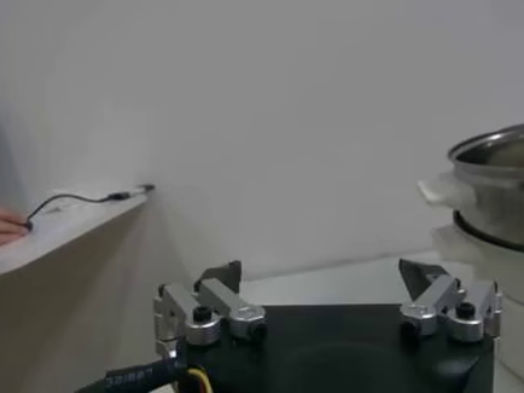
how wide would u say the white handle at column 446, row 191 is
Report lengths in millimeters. 41 mm
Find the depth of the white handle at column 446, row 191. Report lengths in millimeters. 393 mm
